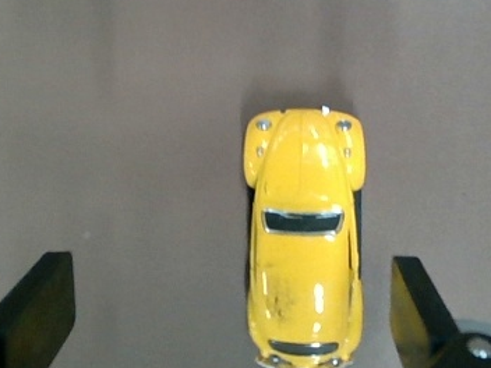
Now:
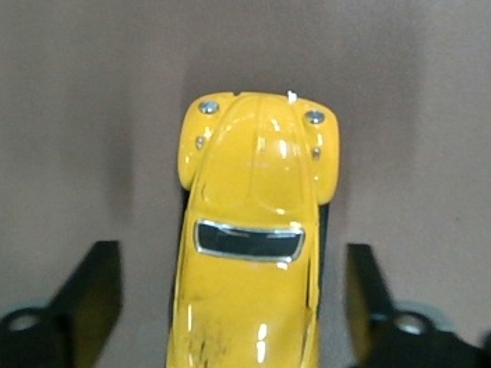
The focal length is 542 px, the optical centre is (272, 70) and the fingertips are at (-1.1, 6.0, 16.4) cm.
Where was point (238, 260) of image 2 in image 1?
[296, 236]
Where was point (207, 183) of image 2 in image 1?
[268, 181]
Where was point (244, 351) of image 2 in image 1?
[307, 302]
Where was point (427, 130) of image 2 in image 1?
[433, 126]
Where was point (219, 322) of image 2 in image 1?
[287, 282]
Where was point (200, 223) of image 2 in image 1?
[265, 211]
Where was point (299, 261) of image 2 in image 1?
[341, 233]
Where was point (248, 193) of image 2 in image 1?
[299, 186]
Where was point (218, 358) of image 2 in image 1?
[288, 308]
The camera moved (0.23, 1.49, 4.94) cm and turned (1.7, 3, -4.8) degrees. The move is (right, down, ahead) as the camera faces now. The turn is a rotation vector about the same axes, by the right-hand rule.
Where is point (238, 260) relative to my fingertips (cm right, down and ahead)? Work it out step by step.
In image 1: (296, 236)
Lens distortion: small
Corrected for the turn = (296, 236) rotated by (-1.7, -3, 4.8) degrees = (253, 254)
Shift in x = 253 − 238 = 15 px
Pixels from centre = 253 − 272 = -19 px
Depth = (focal length × move right − pixels from centre × move ahead) / shift = (542 × 0.23 − (-19) × 4.94) / 15 = (124.66 − (-93.86)) / 15 = 218.52 / 15 = 14.6 cm
Right of the camera = (x − centre x) × depth / focal length = (238 − 272) × 14.6 / 542 = -0.9 cm
Down from the camera = (y − centre y) × depth / focal length = (260 − 70) × 14.6 / 542 = 5.1 cm
Offset = (right, down, depth) − fingertips = (-0.9, 5.1, 14.6) − (-1.1, 6.0, 16.4) = (0.2, -0.9, -1.8) cm
Between the fingers? maybe
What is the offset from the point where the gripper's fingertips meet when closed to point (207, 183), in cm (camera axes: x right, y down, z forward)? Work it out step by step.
In image 1: (268, 181)
Lens distortion: small
Corrected for the turn = (268, 181) rotated by (-1.7, -3, 4.8) degrees = (229, 196)
Shift in x = 229 − 207 = 22 px
Pixels from centre = 229 − 272 = -43 px
Depth = (focal length × move right − pixels from centre × move ahead) / shift = (542 × 0.23 − (-43) × 4.94) / 22 = (124.66 − (-212.42)) / 22 = 337.08 / 22 = 15.3 cm
Right of the camera = (x − centre x) × depth / focal length = (207 − 272) × 15.3 / 542 = -1.8 cm
Down from the camera = (y − centre y) × depth / focal length = (183 − 70) × 15.3 / 542 = 3.2 cm
Offset = (right, down, depth) − fingertips = (-1.8, 3.2, 15.3) − (-1.1, 6.0, 16.4) = (-0.7, -2.8, -1.1) cm
Between the fingers? no
